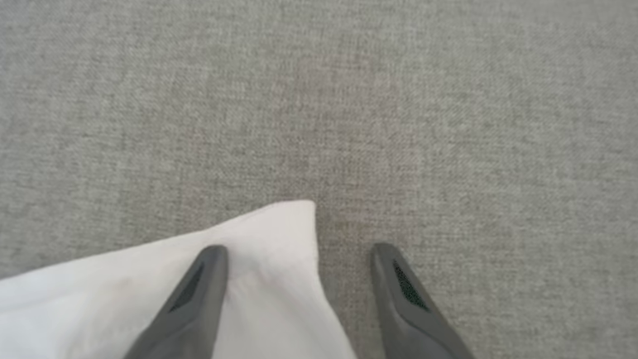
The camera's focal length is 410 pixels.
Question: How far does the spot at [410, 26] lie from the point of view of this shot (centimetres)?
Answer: 14.2

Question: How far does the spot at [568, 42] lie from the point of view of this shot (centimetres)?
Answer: 14.5

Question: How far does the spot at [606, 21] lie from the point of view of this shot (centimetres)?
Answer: 15.0

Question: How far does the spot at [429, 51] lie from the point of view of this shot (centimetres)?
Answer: 13.9

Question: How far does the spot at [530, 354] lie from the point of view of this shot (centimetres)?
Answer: 10.3

